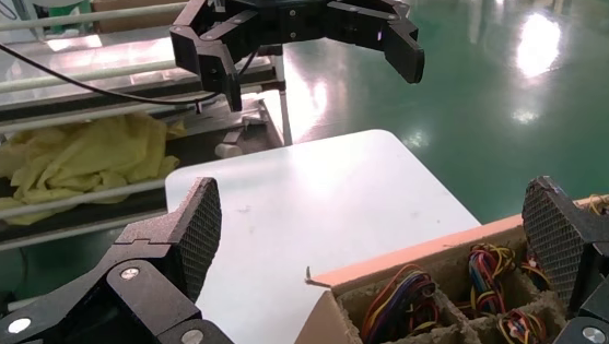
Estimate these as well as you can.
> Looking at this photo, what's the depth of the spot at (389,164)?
Approximately 110.7 cm
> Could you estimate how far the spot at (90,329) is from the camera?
Approximately 9.5 cm
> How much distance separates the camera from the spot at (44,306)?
Approximately 9.5 cm
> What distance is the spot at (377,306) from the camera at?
Approximately 44.8 cm
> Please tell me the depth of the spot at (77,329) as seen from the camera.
Approximately 9.4 cm
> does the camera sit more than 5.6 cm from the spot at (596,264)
Yep
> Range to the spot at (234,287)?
Approximately 80.6 cm
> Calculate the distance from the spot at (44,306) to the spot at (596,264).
Approximately 11.6 cm
